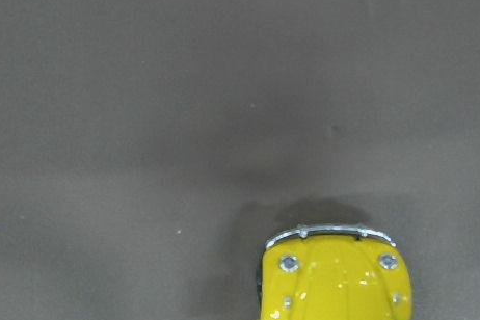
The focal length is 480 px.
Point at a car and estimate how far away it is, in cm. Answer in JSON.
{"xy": [334, 287], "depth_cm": 14.2}
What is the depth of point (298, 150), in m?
0.164
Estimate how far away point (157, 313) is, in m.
0.162
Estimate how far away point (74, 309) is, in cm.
15.8
